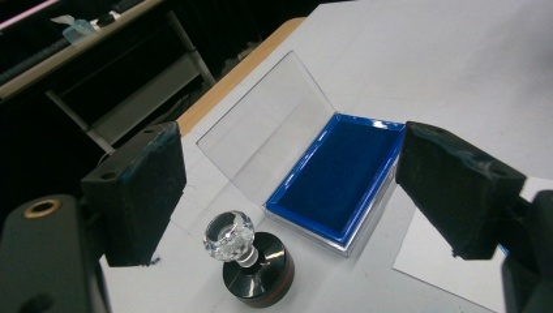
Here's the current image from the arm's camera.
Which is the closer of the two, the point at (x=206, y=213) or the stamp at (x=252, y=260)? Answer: The stamp at (x=252, y=260).
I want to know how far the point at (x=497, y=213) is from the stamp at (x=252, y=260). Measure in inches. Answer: 6.3 in.
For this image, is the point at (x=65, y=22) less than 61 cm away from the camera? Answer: No.
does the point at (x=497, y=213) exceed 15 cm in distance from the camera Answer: No.
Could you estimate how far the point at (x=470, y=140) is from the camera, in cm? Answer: 24.6 cm.
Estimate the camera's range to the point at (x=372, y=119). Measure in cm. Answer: 28.6 cm.
